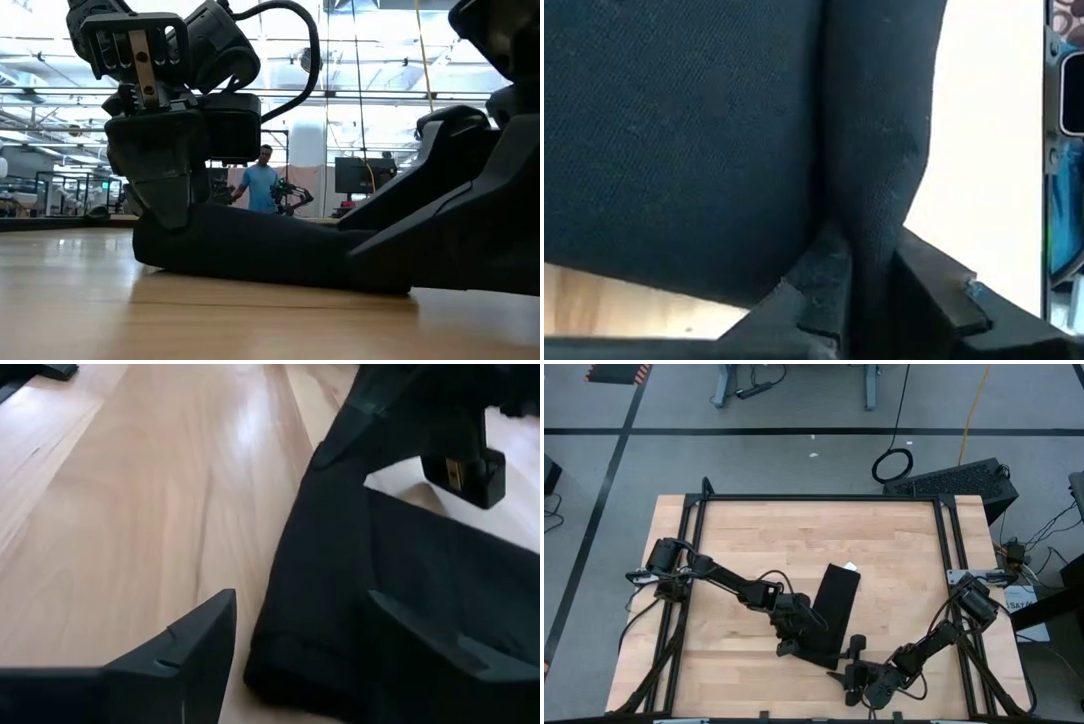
- For the fingers to point straight at the napkin at <863, 231>, how much horizontal and vertical travel is needed in millimeters? Reply in plain English.
- 1mm to the left and 11mm up, then it's aligned.
